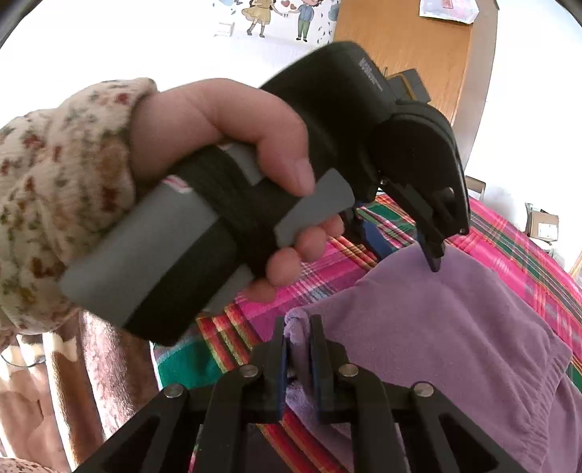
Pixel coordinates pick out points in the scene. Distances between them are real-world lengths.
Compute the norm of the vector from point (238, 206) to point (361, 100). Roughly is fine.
61 millimeters
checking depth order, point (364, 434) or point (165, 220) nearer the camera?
Point (364, 434)
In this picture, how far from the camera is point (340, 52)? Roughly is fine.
70 millimeters
